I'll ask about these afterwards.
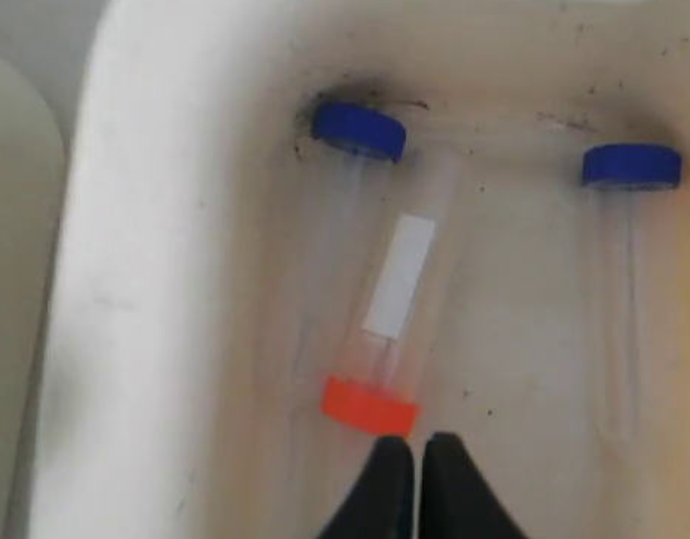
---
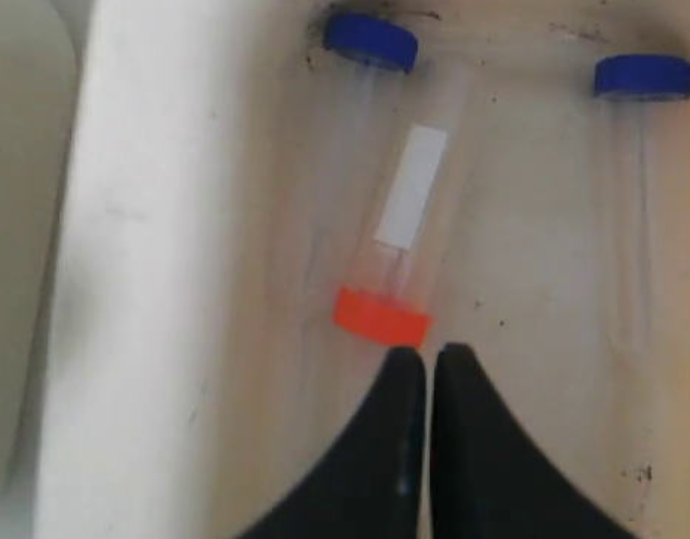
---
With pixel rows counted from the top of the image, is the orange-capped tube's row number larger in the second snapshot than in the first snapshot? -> no
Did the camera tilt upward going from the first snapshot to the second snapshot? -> no
